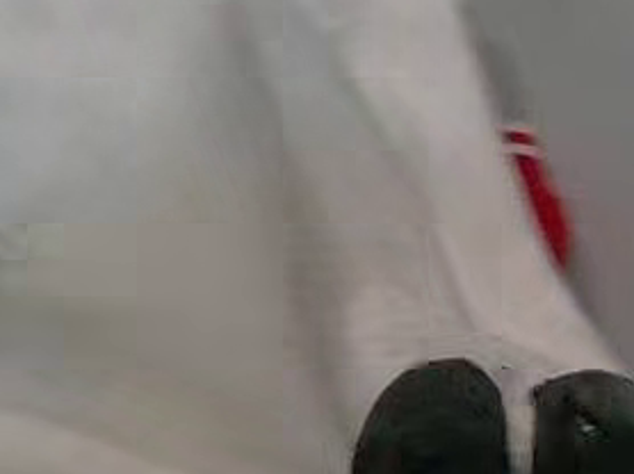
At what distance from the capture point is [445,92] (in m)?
0.136

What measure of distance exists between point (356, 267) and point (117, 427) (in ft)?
0.115

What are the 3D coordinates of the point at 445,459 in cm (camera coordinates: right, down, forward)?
(1.0, 1.8, 7.3)

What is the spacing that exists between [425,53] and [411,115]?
1.3cm

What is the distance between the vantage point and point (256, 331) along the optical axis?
0.116 metres

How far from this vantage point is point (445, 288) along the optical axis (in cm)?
11.5

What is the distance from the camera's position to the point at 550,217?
13.6 cm

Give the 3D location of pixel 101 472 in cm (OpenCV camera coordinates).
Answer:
(-2.3, 2.5, 10.0)

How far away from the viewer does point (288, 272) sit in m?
0.120

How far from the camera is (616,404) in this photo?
3.10 inches

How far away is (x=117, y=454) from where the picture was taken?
10.2 cm

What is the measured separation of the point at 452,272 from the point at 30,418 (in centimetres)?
5.2

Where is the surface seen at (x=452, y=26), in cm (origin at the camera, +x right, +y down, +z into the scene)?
(2.1, -3.2, 14.6)

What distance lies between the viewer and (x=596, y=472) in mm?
70

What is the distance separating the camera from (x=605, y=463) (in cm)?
7.0
